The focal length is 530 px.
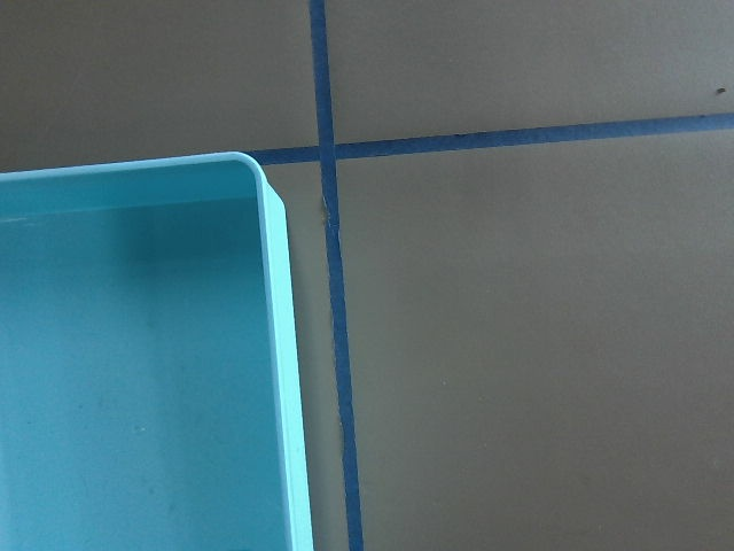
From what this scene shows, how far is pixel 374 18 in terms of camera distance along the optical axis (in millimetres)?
347

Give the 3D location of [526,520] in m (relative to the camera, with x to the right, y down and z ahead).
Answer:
(0.109, 0.170, 0.365)

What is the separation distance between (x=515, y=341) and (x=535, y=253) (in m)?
0.061

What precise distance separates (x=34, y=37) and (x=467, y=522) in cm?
44.1

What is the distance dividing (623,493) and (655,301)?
13.3 centimetres

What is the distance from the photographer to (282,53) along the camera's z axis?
1.149 feet

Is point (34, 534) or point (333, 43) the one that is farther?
point (34, 534)

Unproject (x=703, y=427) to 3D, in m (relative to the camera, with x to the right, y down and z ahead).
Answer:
(0.227, 0.104, 0.357)

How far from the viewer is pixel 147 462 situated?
367mm

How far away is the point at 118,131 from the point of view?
356mm

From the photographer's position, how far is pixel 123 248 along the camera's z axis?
359 millimetres

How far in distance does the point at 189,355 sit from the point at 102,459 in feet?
0.318

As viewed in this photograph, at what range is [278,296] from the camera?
288 millimetres

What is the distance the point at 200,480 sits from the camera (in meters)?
0.366

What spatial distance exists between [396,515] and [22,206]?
32.0cm

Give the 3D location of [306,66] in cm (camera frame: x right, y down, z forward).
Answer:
(-4.1, -13.7, 35.0)

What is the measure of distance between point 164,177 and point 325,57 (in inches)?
5.53

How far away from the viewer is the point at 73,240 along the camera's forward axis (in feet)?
1.180

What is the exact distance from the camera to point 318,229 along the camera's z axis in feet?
1.170

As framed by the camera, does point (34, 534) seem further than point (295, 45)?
Yes
